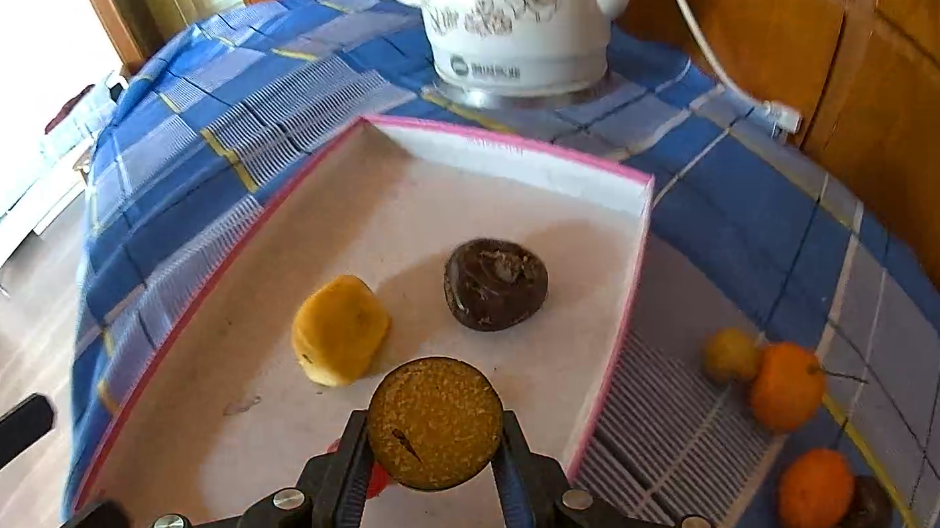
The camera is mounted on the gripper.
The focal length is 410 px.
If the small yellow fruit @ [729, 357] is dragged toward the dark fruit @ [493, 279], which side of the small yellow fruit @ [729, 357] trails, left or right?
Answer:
right
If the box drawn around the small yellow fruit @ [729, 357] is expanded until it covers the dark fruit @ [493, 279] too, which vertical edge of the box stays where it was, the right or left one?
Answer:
right
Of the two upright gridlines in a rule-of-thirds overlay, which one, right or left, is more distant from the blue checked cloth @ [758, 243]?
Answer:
left
